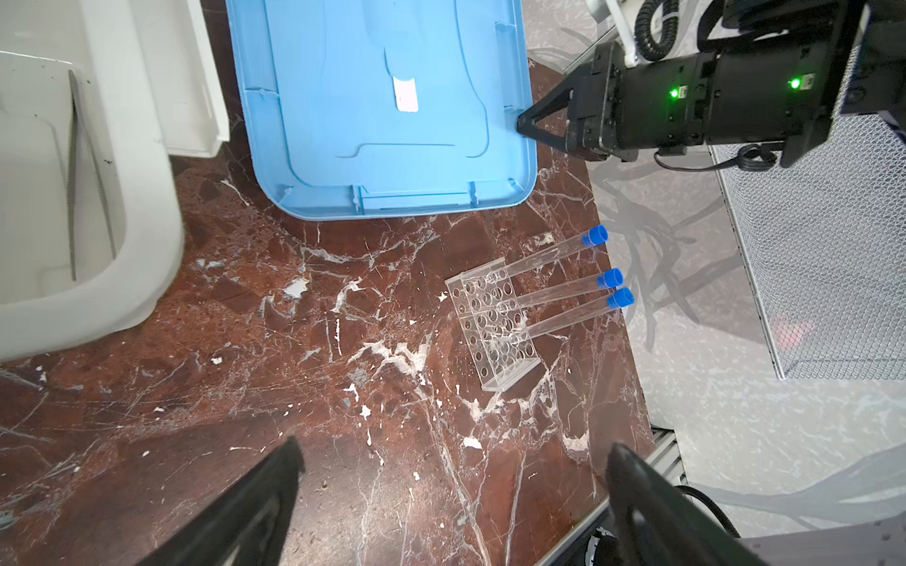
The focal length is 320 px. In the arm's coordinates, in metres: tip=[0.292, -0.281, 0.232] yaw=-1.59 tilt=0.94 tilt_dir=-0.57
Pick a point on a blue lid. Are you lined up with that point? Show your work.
Blue lid: pixel (385, 91)
Spot straight below the gripper: (294, 414)
Offset right in the image ≈ 0.023 m
Offset up in the image ≈ 0.246 m
Image right, in the arm's axes = (cos(yaw), sin(yaw)) = (cos(-1.59), sin(-1.59)) = (-0.019, -1.000)
Image up, in the arm's axes = (-sin(yaw), cos(yaw)) = (1.000, -0.019)
Move = offset right × image right + offset up × image up = 0.023 × (-0.019, -1.000) + 0.246 × (1.000, -0.019) = (0.246, -0.028) m
Target = tip + move = (0.292, -0.281) + (0.246, -0.028) = (0.538, -0.309) m
Distance to move = √(0.246² + (-0.028)²) = 0.248 m
Lined up (within 0.02 m)? 0.248 ≥ 0.02, so no
